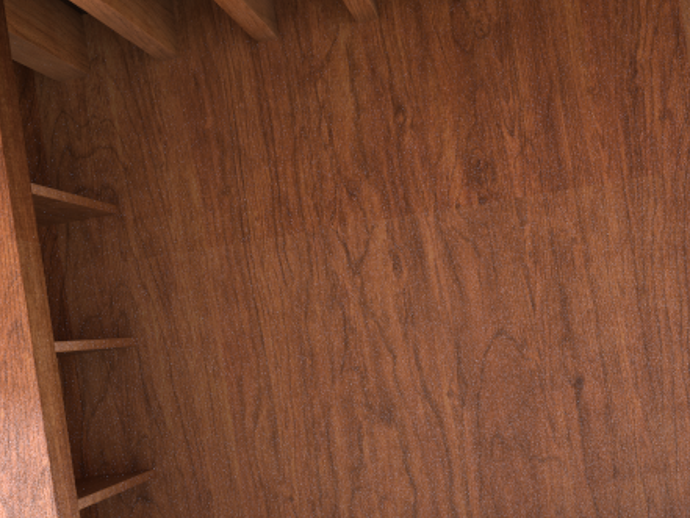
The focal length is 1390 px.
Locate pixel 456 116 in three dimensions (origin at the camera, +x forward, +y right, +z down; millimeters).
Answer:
(3824, 295, -378)

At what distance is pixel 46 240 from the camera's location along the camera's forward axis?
3966 mm

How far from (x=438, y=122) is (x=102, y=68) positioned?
0.96 m

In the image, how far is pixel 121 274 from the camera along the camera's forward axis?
3930 millimetres

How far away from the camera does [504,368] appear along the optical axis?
12.4ft

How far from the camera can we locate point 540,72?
380 centimetres

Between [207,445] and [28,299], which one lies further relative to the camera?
[207,445]

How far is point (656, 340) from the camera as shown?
12.2ft

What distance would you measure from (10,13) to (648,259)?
1.75 m

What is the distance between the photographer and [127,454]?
391 centimetres

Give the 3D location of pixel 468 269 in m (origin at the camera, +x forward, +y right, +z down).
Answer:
(3.80, 0.33, 0.03)

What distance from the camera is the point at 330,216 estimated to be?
3857mm

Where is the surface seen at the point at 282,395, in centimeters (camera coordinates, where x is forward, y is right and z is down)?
(386, -17, 38)

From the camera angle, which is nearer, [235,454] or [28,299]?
[28,299]

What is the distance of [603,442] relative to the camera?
12.3 feet

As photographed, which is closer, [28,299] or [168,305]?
[28,299]

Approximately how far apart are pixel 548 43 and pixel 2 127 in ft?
4.91

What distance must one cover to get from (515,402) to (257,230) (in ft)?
2.80

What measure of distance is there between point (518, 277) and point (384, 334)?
390 mm

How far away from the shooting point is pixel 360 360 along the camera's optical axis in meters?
3.83

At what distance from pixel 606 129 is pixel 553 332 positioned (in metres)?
0.55
